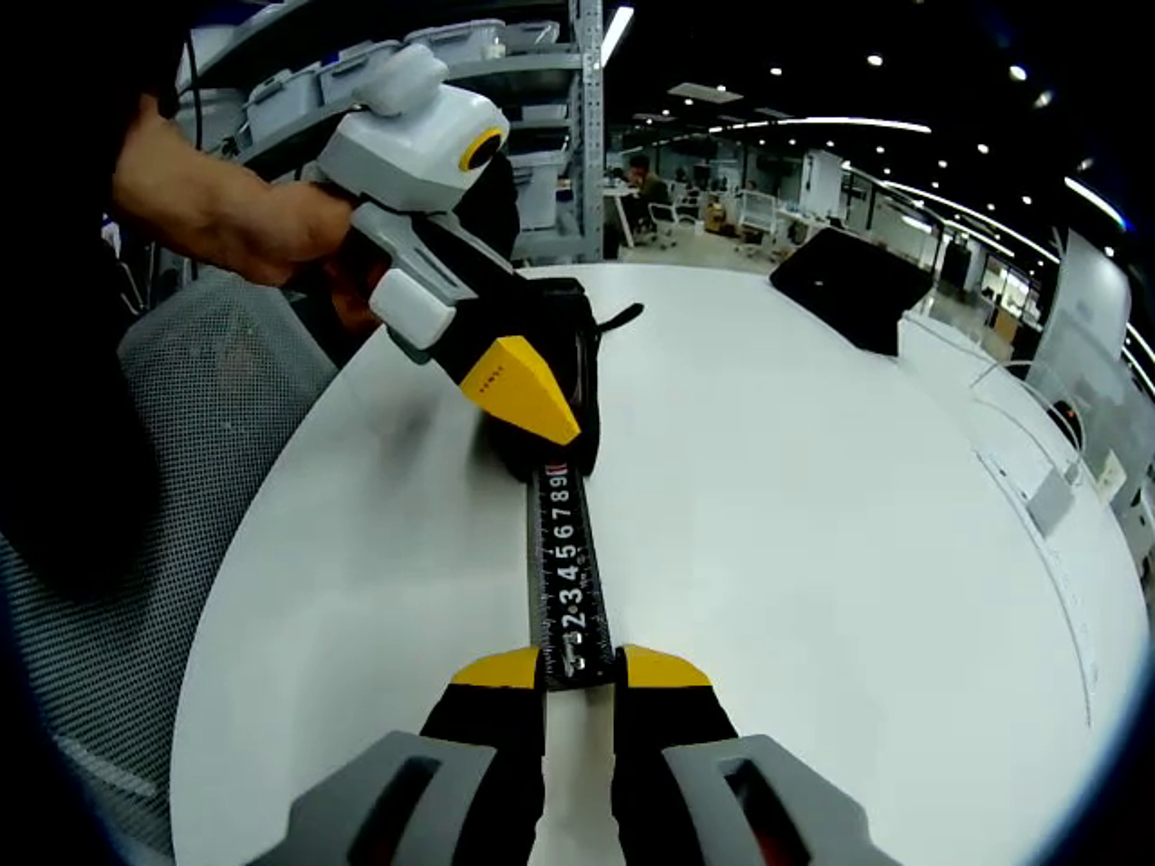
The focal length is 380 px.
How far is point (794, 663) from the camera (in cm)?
11.7
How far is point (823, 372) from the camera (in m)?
0.282
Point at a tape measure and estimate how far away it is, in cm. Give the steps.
Pixel: (567, 605)
Edges: (531, 582), (597, 570)
Apparent span = √((597 - 531)² + (582 - 570)²) = 67 px
True span ≈ 2.3 cm
Depth = focal length · true span / apparent span = 380 · 2.3 / 67 = 13.0 cm
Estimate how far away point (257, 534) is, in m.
0.157
